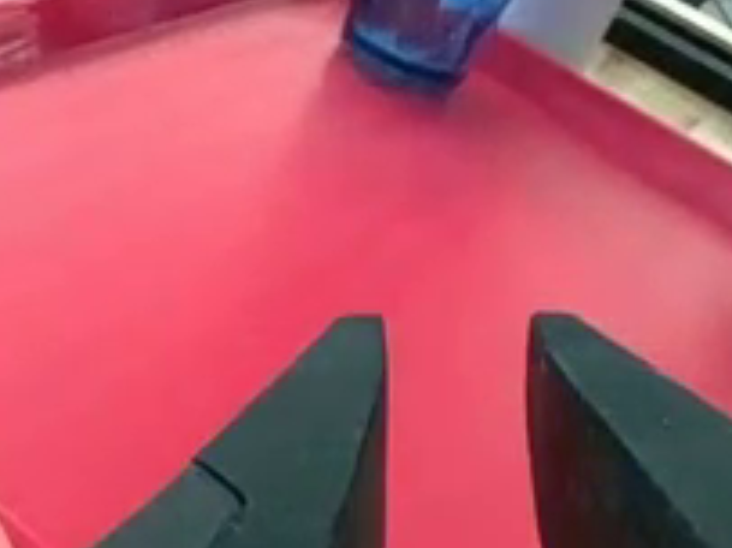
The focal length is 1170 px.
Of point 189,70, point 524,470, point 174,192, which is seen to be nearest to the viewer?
point 524,470

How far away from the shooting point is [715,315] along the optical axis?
51.3 centimetres

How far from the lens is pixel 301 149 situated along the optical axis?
0.490 m

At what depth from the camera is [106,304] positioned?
36.5 cm

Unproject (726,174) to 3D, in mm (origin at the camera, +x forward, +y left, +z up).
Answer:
(597, -185, 51)

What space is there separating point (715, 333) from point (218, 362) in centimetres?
23.6

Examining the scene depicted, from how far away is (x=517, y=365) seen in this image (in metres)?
0.425

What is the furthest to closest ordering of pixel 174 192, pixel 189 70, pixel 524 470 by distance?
pixel 189 70, pixel 174 192, pixel 524 470

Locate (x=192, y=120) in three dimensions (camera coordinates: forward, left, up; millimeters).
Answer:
(476, 71, 63)

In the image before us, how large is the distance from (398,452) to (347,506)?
11.60 inches

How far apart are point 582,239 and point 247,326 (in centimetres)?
19.7

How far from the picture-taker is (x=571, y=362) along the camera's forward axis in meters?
0.094

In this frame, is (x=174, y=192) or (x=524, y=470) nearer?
(x=524, y=470)

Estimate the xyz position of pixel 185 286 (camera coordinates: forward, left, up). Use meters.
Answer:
(0.389, 0.060, -0.004)

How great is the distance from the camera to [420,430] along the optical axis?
374 mm

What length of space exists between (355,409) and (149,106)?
0.403m

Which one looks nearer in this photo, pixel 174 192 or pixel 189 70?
pixel 174 192

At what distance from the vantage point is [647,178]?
1.979 ft

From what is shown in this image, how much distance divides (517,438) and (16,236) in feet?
0.575

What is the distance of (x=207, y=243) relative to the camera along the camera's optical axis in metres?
0.412

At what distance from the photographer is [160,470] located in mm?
320

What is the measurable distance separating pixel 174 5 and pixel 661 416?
1.612ft
